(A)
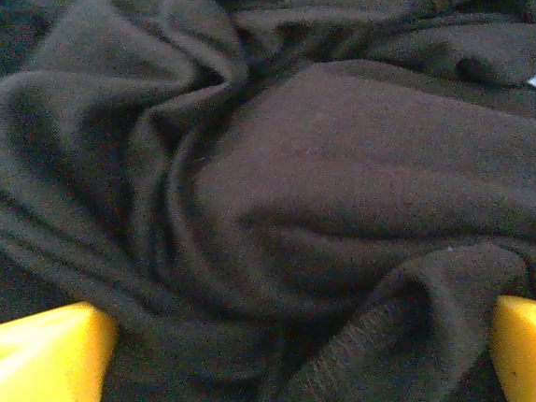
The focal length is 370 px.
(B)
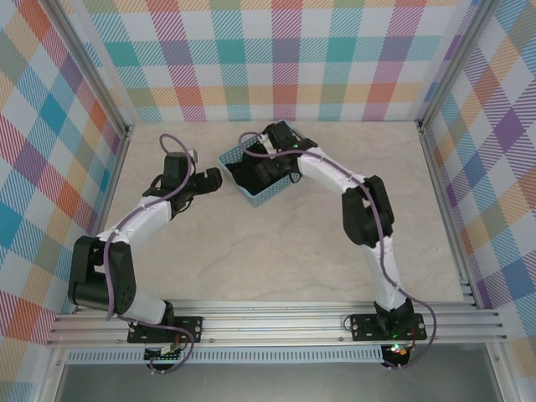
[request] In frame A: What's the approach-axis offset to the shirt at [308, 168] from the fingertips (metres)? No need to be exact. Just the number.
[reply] 0.02
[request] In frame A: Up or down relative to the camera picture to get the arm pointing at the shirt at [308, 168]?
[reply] up
